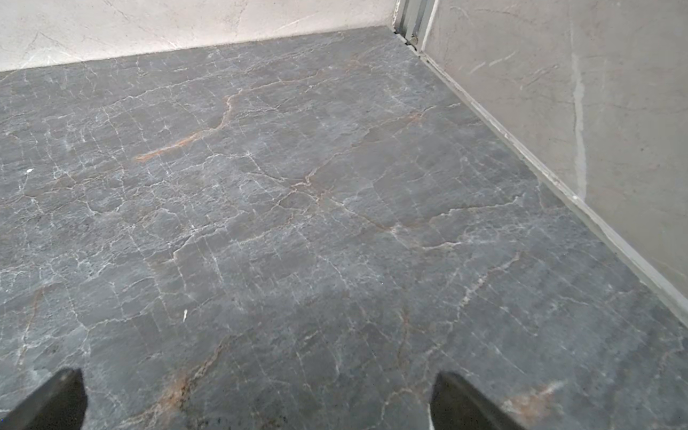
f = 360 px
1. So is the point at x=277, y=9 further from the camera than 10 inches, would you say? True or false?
True.
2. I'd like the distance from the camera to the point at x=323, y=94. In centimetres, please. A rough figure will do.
34 centimetres.
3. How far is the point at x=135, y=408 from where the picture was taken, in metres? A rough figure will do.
0.16 metres.
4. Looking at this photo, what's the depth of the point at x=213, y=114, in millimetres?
301 millimetres.
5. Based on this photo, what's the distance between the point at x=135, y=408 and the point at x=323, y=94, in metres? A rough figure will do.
0.28 metres.
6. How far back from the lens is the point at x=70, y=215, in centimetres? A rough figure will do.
21 centimetres.
